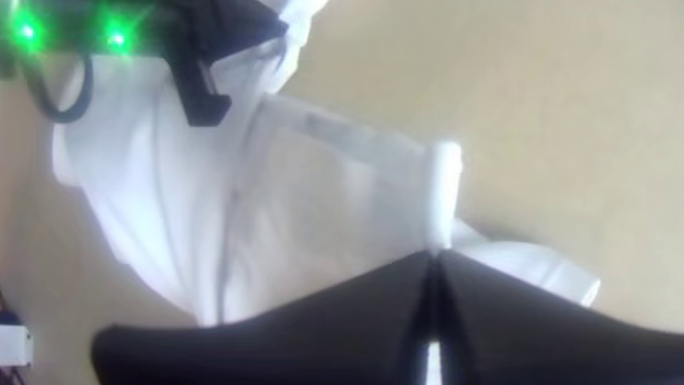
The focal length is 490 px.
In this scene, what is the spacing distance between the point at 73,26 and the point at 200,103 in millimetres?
95

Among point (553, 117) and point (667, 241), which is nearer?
point (667, 241)

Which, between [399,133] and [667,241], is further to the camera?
[399,133]

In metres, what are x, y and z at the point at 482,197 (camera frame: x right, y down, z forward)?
(0.084, 0.004, 0.288)

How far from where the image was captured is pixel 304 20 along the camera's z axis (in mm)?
355

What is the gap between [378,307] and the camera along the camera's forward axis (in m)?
0.070

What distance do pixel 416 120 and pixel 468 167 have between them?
0.156 feet

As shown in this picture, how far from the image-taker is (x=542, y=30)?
28.2cm

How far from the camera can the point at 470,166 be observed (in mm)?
294

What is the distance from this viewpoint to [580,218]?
25.8cm

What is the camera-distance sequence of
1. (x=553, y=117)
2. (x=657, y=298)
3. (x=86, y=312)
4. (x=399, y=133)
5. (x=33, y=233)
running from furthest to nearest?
(x=33, y=233) > (x=86, y=312) > (x=399, y=133) > (x=553, y=117) > (x=657, y=298)

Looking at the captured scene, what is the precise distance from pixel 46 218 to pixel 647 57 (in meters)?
0.642

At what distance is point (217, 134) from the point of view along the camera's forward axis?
363mm

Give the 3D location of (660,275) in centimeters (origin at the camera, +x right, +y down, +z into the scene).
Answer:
(17.5, 5.2, 23.1)

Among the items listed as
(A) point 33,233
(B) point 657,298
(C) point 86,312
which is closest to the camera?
(B) point 657,298

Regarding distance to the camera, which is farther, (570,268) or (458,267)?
(570,268)

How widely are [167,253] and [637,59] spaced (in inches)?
14.49

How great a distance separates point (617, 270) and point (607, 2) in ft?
0.559

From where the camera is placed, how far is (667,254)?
0.755ft

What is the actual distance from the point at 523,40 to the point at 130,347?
30.0 cm

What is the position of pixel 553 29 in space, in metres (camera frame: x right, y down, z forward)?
(0.133, -0.103, 0.278)

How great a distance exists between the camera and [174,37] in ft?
0.905

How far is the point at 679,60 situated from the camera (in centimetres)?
23.6
